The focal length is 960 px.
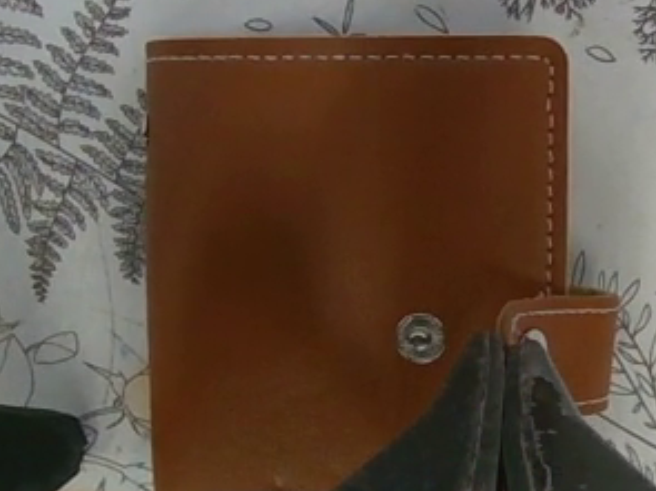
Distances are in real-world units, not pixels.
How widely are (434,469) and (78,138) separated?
0.130 meters

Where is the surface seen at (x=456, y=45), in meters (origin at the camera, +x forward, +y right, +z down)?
(0.164, 0.022, -0.034)

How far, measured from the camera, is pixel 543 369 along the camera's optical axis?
0.404ft

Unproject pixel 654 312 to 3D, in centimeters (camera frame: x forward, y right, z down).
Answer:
(18.1, 6.4, 1.3)

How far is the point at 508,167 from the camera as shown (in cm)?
16.4

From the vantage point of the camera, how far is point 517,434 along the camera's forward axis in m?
0.101

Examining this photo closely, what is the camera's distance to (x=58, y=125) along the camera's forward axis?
0.201 meters

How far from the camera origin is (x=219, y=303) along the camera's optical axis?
0.593 ft

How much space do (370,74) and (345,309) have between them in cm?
4.1

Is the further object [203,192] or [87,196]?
[87,196]

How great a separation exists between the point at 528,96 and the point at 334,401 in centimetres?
6.4

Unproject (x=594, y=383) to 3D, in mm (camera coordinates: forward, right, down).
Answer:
(167, 48, 25)

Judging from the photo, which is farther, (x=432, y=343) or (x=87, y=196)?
(x=87, y=196)

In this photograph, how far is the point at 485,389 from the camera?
0.384ft

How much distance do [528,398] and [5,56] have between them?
13.5cm

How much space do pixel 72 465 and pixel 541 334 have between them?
0.102 m

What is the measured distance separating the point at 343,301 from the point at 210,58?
4.9 cm

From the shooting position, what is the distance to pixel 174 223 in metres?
0.183

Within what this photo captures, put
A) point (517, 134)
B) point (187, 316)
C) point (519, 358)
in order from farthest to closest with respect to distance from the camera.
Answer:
point (187, 316), point (517, 134), point (519, 358)

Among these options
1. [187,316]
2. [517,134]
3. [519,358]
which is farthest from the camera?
[187,316]

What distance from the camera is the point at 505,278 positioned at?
0.166 m

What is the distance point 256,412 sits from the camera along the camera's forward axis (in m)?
0.180

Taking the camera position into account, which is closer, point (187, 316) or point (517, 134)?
point (517, 134)
